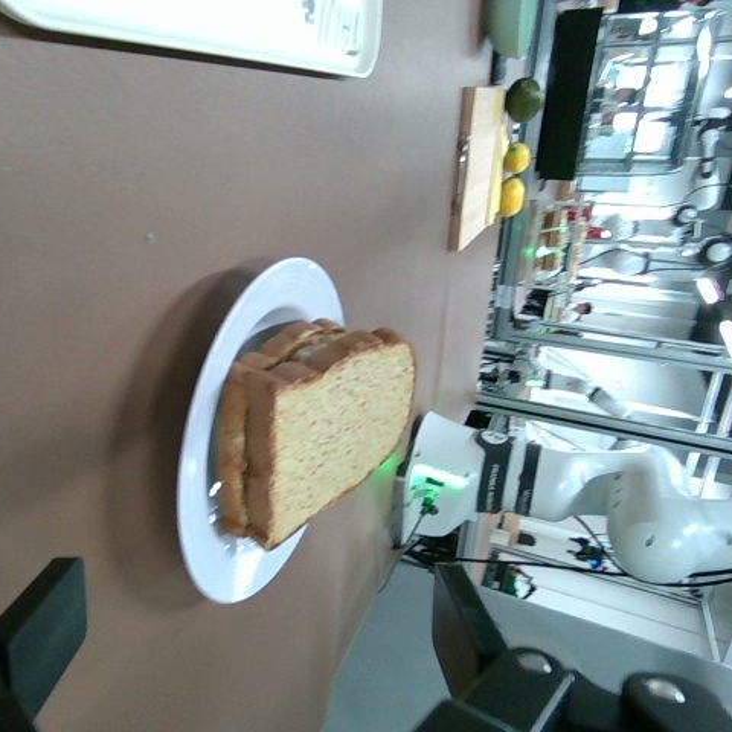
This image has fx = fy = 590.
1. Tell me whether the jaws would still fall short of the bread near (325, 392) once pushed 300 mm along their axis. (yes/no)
no
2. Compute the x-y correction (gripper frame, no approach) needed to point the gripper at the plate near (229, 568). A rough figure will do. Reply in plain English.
The in-plane displacement from the gripper axis to the plate near (229, 568) amounts to 3 cm left and 7 cm down.
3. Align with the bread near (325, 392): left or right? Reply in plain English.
With the gripper as reference, the bread near (325, 392) sits to the right.
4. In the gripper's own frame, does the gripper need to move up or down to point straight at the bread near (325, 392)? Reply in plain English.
For pointing at the bread near (325, 392), the required vertical shift in the gripper's own frame is up.
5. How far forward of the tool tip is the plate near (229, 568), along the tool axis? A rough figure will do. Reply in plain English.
In the pointing direction, the distance still to close between the jaws and the plate near (229, 568) is 19 cm.
